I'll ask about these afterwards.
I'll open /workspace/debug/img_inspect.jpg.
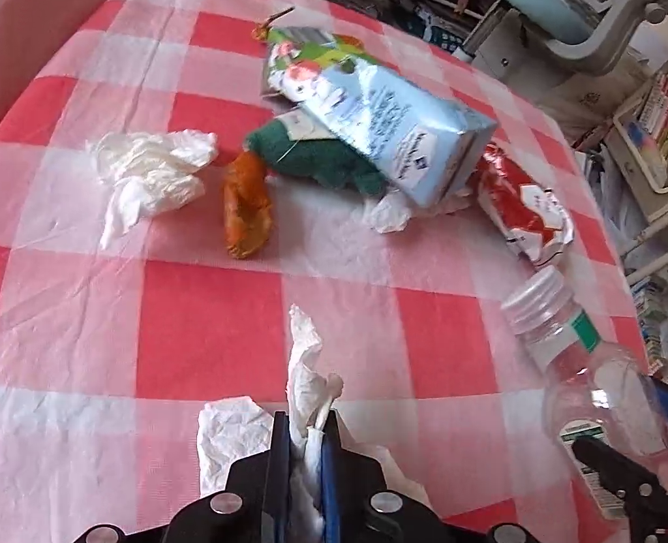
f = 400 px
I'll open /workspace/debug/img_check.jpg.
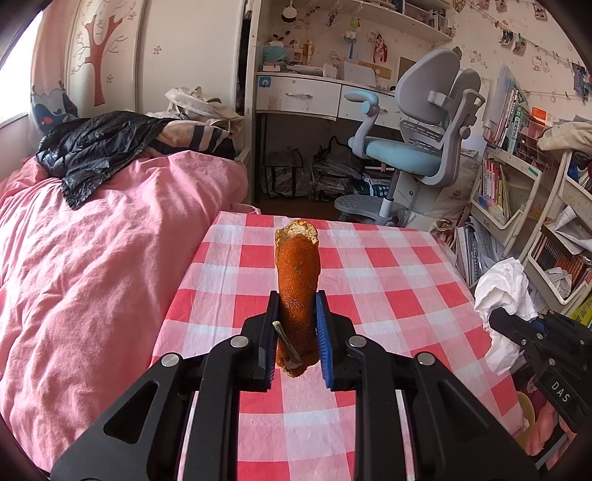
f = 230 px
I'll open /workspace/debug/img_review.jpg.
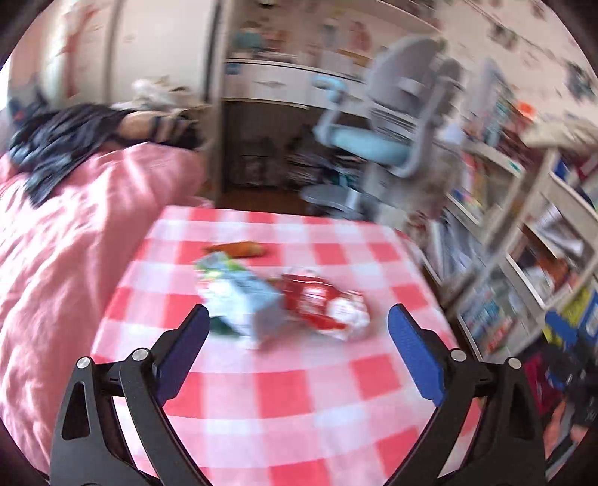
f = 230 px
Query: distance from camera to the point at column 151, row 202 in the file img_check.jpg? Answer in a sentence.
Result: The point at column 151, row 202 in the file img_check.jpg has a depth from the camera of 0.375 meters.
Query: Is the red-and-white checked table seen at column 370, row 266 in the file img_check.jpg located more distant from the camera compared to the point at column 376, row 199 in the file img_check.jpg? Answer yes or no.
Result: no
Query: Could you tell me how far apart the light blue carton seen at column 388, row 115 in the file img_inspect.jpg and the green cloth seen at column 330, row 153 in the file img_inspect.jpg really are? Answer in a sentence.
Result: distance from the light blue carton seen at column 388, row 115 in the file img_inspect.jpg to the green cloth seen at column 330, row 153 in the file img_inspect.jpg is roughly 0.033 meters
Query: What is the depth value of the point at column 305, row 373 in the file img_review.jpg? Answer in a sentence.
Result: Looking through the camera, the point at column 305, row 373 in the file img_review.jpg is about 0.224 meters away.
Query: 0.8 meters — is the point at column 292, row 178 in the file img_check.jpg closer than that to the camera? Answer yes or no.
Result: no
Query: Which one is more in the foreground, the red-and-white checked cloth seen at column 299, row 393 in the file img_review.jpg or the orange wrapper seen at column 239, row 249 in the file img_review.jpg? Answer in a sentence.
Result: Of the red-and-white checked cloth seen at column 299, row 393 in the file img_review.jpg and the orange wrapper seen at column 239, row 249 in the file img_review.jpg, the lower depth value goes to the red-and-white checked cloth.
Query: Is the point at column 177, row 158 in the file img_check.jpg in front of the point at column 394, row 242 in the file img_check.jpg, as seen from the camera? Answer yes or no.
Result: no
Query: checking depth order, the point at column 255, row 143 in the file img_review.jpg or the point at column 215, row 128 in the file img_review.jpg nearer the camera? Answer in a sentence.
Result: Of the point at column 255, row 143 in the file img_review.jpg and the point at column 215, row 128 in the file img_review.jpg, nearest the camera position is the point at column 215, row 128 in the file img_review.jpg.
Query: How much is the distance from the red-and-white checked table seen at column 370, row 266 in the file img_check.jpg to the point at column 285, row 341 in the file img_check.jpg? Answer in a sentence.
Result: Going straight from the red-and-white checked table seen at column 370, row 266 in the file img_check.jpg to the point at column 285, row 341 in the file img_check.jpg covers 0.307 meters.
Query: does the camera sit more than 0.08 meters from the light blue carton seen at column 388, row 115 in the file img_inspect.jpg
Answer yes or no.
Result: yes
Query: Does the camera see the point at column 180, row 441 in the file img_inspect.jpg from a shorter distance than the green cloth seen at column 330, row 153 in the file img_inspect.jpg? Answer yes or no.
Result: yes
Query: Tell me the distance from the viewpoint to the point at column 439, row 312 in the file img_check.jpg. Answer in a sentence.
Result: The camera depth at the point at column 439, row 312 in the file img_check.jpg is 0.296 meters.
